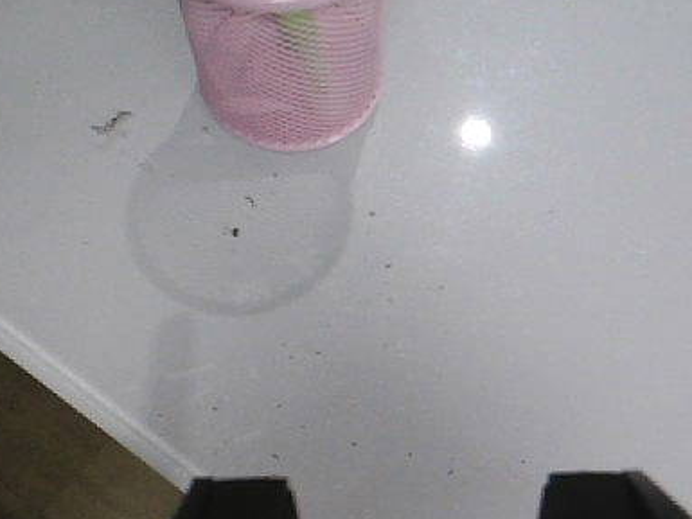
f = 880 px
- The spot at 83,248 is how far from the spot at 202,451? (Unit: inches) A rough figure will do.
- My estimate is 4 inches.
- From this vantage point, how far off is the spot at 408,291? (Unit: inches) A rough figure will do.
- 14 inches from the camera.
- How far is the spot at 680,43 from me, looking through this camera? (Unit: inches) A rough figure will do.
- I'd say 16 inches.
